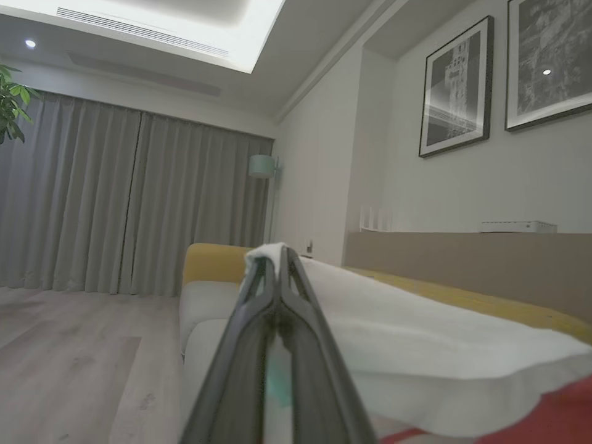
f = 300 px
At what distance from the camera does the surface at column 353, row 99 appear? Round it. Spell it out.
two hundred eight centimetres
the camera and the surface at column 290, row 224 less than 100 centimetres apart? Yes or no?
no
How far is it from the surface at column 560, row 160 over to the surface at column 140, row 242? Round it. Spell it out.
three hundred thirty-five centimetres
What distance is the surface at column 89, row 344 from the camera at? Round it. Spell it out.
one hundred sixty-nine centimetres
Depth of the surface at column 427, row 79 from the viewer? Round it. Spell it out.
one hundred eighty-two centimetres
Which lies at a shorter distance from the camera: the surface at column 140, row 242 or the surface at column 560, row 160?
the surface at column 560, row 160
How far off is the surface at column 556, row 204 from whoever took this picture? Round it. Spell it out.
one hundred twelve centimetres
